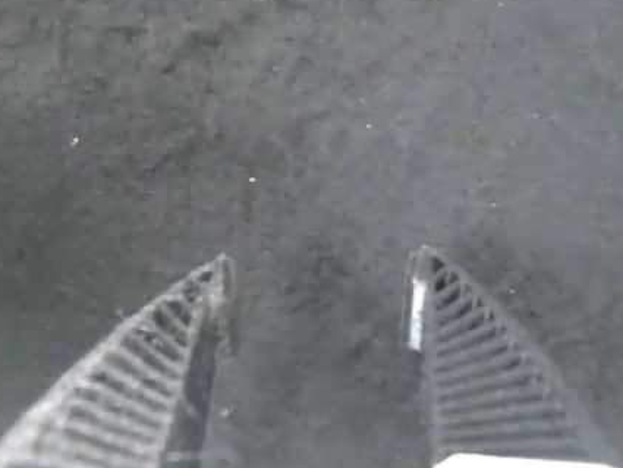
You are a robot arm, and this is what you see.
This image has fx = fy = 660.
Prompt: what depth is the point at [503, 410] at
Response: Estimated at 9.7 cm.

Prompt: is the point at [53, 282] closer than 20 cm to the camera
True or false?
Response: True

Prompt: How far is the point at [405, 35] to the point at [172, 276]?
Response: ~7.3 cm

